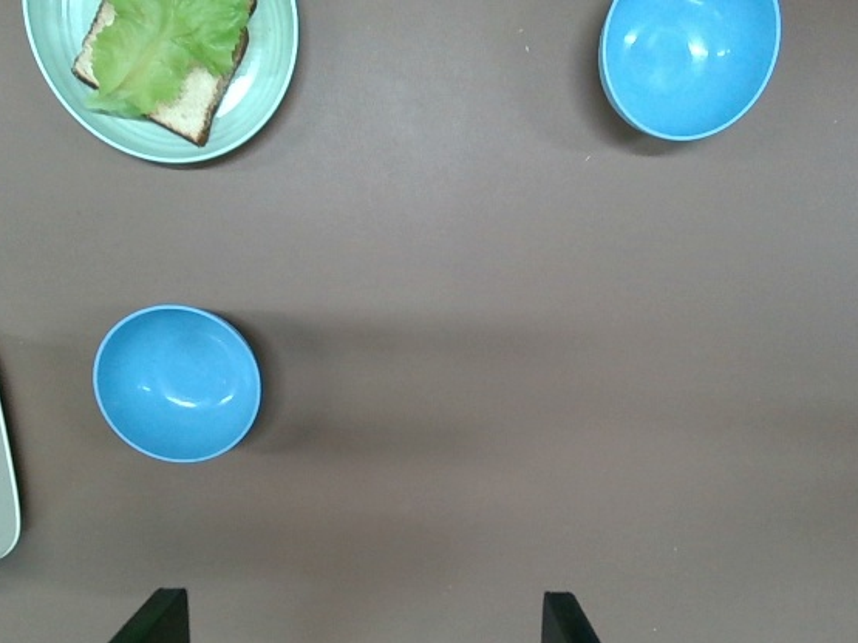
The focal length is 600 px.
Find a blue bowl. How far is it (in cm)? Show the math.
Location: (177, 377)
Endpoints: (93, 383), (260, 383)
Size in pixels = 260 - 93 = 167 px
Actual size ≈ 13.7 cm
Depth = focal length · actual size / size in pixels = 600 · 13.7 / 167 = 49.2 cm
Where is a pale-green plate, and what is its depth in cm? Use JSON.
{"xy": [56, 23], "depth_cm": 45.6}
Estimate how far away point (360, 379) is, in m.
0.55
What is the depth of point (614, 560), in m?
0.62
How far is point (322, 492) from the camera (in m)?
0.58
